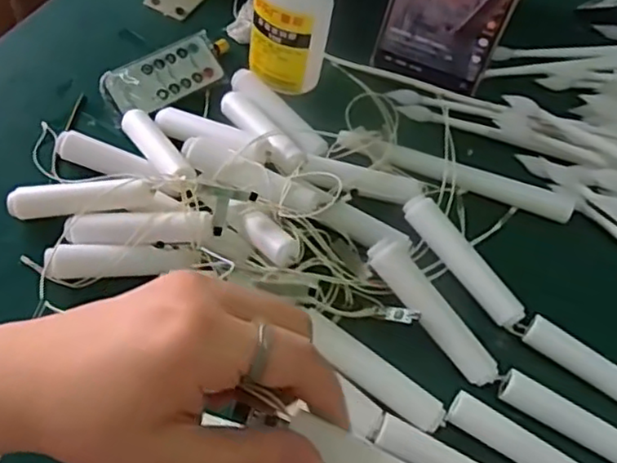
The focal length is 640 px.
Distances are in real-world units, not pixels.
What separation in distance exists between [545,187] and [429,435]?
0.632ft

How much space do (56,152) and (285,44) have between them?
0.17 metres

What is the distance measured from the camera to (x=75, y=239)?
1.209ft

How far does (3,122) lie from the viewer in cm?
42.5

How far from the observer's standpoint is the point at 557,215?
1.435ft

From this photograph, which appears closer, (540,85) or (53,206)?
(53,206)

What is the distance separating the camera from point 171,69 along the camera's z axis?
1.503 feet

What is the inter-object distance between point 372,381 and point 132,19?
1.140ft

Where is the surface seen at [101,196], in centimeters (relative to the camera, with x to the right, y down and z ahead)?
(-12.5, -2.2, 37.4)

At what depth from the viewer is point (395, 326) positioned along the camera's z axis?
375mm

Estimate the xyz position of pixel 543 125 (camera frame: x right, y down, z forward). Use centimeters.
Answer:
(16.0, -7.6, 46.9)

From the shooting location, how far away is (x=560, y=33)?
1.816 feet

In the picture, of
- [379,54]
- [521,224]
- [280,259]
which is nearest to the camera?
[280,259]

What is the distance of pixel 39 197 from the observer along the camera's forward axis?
380 mm

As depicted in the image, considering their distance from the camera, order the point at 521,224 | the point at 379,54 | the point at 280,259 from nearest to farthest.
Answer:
the point at 280,259 < the point at 521,224 < the point at 379,54

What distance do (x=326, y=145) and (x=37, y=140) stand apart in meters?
0.20

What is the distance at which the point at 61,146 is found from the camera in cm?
40.8

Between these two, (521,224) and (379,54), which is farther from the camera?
(379,54)

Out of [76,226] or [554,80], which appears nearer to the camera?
[76,226]

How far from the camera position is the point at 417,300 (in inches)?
14.80

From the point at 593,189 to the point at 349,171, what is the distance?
0.532 feet

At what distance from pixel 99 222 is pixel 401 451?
20.4 cm

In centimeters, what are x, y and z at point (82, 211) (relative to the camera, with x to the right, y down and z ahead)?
(-13.6, -1.3, 37.3)
